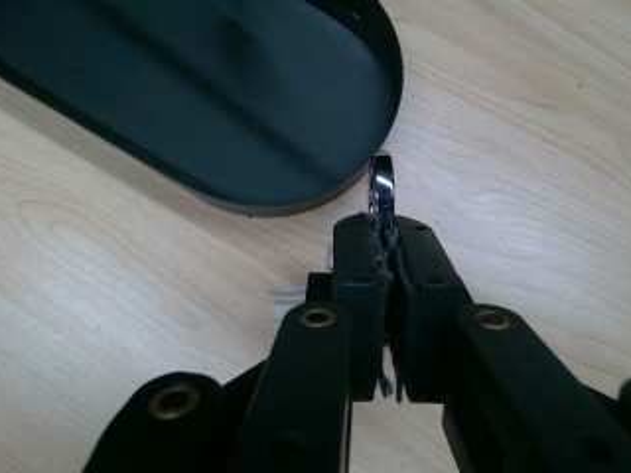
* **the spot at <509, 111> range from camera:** 26.0 cm
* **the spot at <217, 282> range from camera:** 24.4 cm
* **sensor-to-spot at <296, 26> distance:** 26.7 cm
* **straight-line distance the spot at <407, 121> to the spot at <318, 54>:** 6.9 cm
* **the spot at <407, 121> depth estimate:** 25.9 cm
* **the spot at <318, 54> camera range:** 26.4 cm
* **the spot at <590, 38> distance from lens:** 26.8 cm
